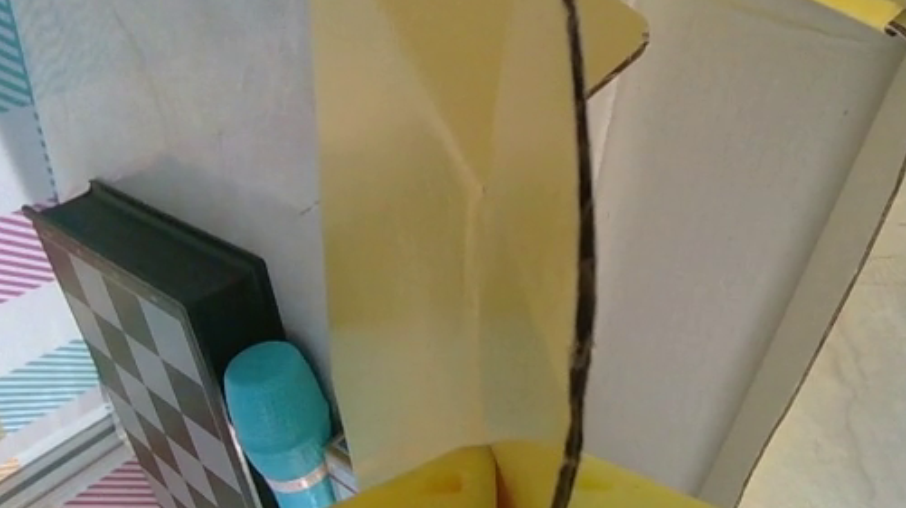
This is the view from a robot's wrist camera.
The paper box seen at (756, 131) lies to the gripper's right.
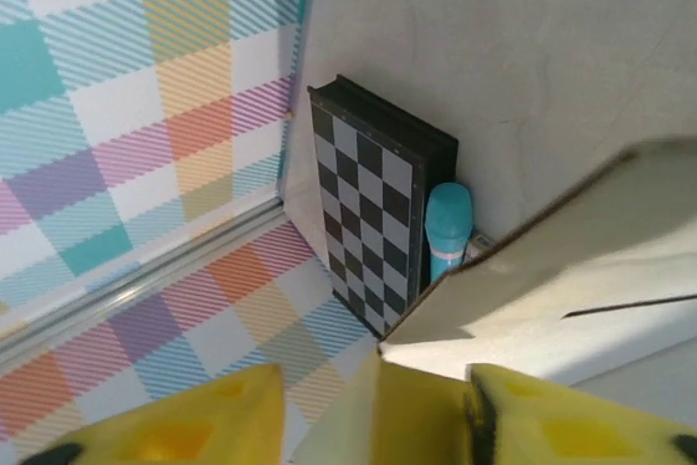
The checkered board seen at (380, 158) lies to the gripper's right.
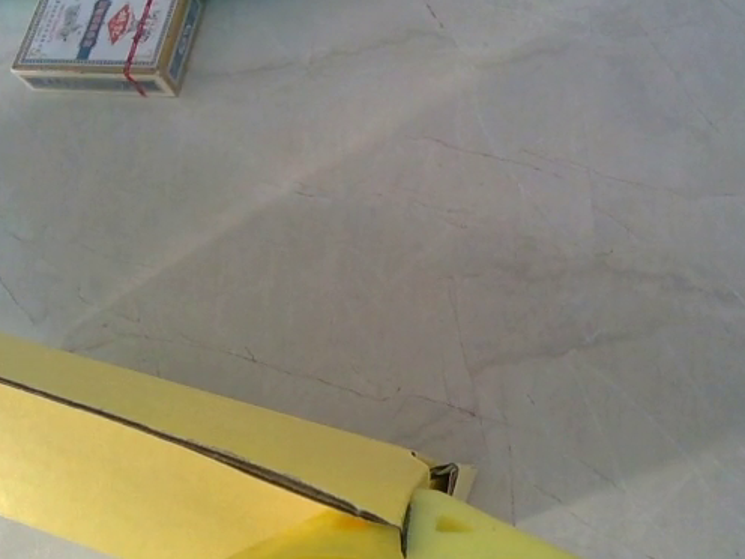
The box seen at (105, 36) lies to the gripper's left.
